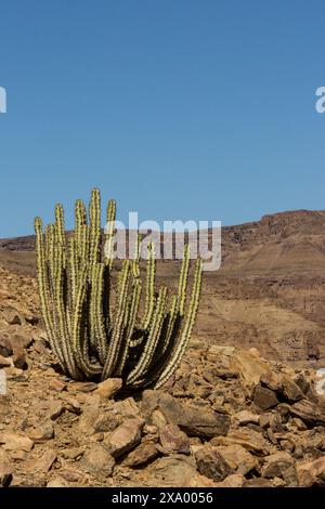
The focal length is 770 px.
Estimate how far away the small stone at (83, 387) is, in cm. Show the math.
Opposite edges: (72, 386), (97, 387)
Real span ≈ 23.9 cm
Span in pixels = √((97 - 72)² + (387 - 386)²) = 25 px
Depth = focal length × real span / span in pixels = 770 × 23.9 / 25 = 736.1 cm
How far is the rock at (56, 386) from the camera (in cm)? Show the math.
Opposite edges: (49, 382), (66, 388)
Real span ≈ 16.6 cm
Span in pixels = √((66 - 49)² + (388 - 382)²) = 18 px
Depth = focal length × real span / span in pixels = 770 × 16.6 / 18 = 710.1 cm
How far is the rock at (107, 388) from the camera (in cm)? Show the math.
Opposite edges: (97, 388), (121, 388)
Real span ≈ 23.4 cm
Span in pixels = 121 - 97 = 24 px
Depth = focal length × real span / span in pixels = 770 × 23.4 / 24 = 750.8 cm
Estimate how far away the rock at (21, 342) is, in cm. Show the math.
Opposite edges: (10, 340), (33, 340)
Real span ≈ 24.4 cm
Span in pixels = 33 - 10 = 23 px
Depth = focal length × real span / span in pixels = 770 × 24.4 / 23 = 816.9 cm
